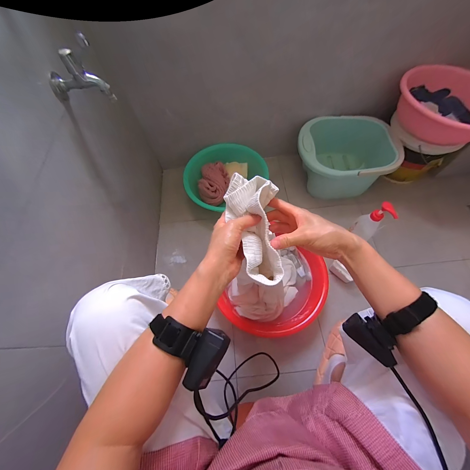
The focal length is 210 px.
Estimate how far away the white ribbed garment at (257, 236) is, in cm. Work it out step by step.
Opposite edges: (254, 176), (261, 284)
Physical size ≈ 18.1 cm
Apparent size = sqrt((261 - 254)^2 + (284 - 176)^2) = 108 px
Depth = focal length * physical size / apparent size = 210 * 18.1 / 108 = 35.2 cm
